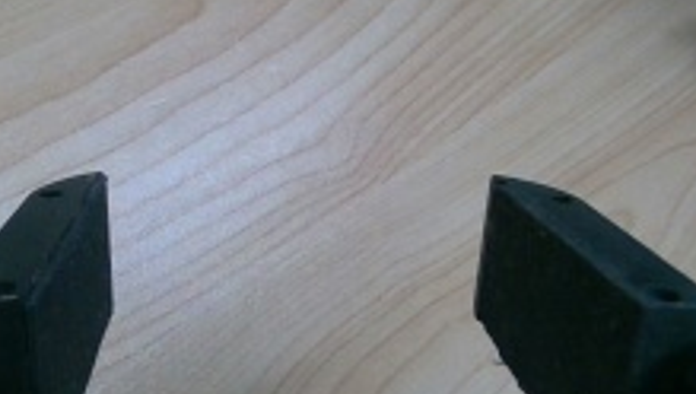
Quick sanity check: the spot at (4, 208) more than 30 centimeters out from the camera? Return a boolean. false
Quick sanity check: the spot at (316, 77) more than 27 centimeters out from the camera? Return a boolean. false
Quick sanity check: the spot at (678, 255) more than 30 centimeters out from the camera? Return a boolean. false
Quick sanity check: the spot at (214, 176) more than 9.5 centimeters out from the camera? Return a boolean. true
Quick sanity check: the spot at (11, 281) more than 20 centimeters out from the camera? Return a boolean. false
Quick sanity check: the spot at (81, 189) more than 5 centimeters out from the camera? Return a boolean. true
